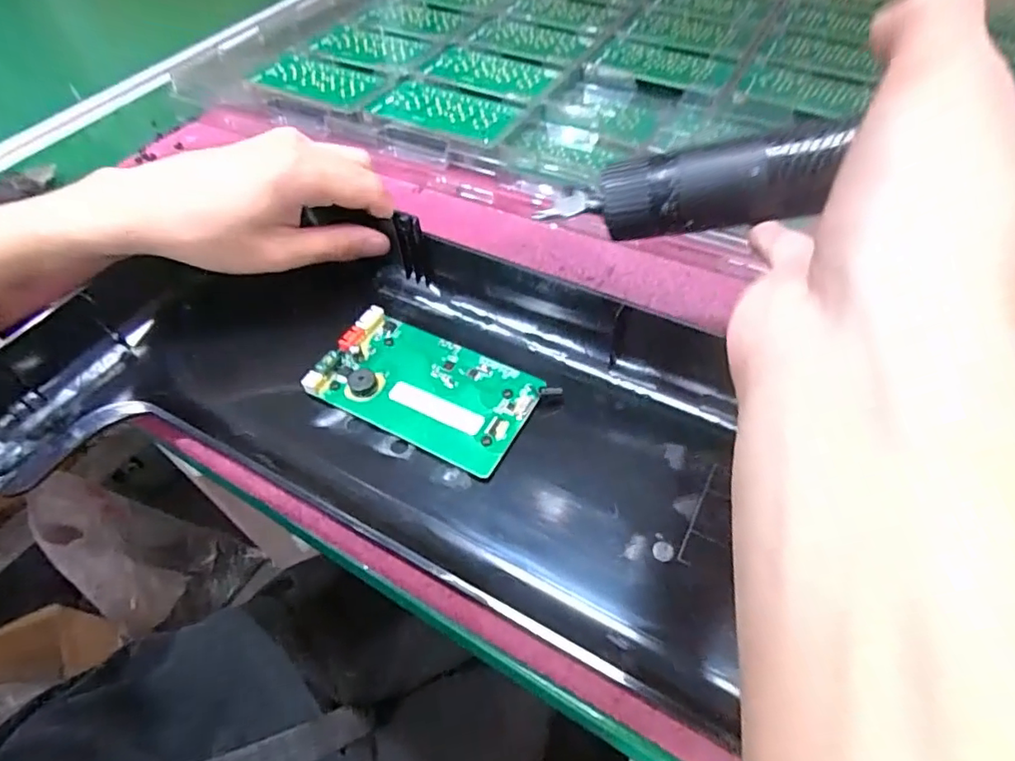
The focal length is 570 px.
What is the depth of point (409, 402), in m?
0.278
